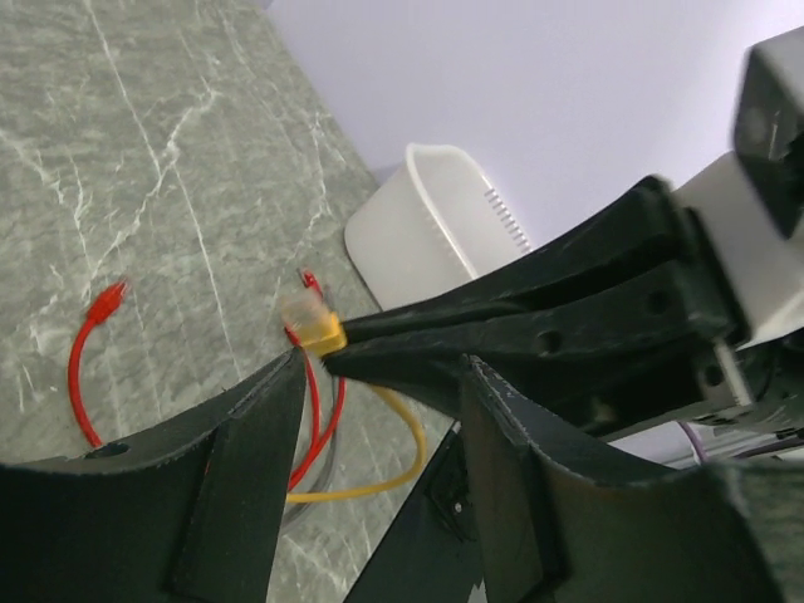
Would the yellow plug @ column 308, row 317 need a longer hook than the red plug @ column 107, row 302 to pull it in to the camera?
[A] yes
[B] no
[B]
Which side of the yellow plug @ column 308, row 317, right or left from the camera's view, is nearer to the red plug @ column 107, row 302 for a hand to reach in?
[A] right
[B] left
[B]
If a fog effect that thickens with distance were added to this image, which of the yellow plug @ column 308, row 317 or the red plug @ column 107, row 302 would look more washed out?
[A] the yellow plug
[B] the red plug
[B]
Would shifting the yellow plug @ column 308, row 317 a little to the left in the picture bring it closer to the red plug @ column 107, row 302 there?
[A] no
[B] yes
[B]
